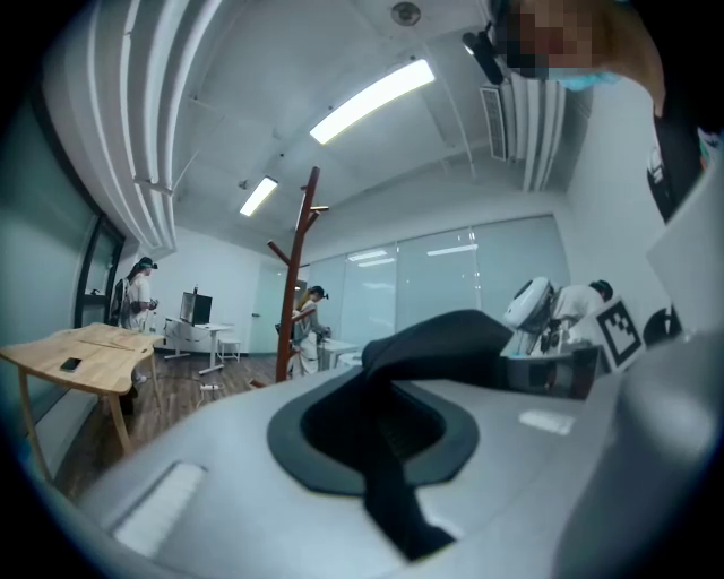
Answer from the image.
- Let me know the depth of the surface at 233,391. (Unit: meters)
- The camera sees the surface at 233,391 at a depth of 1.85 meters.
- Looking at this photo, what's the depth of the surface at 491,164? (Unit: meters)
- From the look of it, the surface at 491,164 is 2.00 meters from the camera.
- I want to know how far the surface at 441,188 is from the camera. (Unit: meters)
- From the lens, the surface at 441,188 is about 2.49 meters away.
